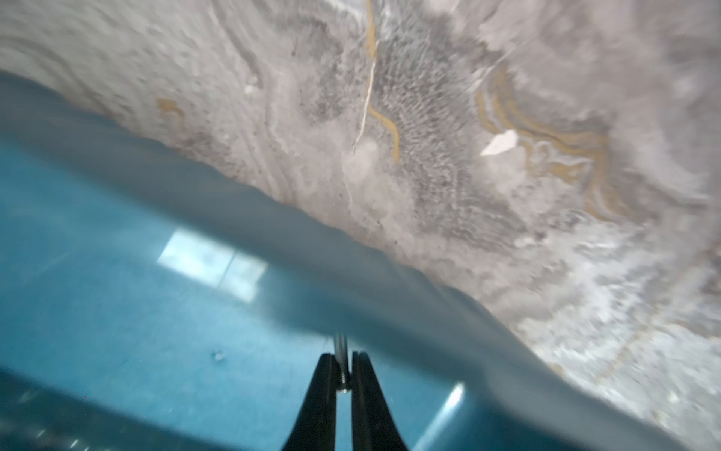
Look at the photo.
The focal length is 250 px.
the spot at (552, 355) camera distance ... 12 cm
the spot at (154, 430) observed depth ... 12 cm
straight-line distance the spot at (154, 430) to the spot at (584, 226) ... 20 cm
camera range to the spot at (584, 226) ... 10 cm
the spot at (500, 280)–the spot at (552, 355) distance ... 5 cm
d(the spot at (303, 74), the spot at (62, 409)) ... 17 cm
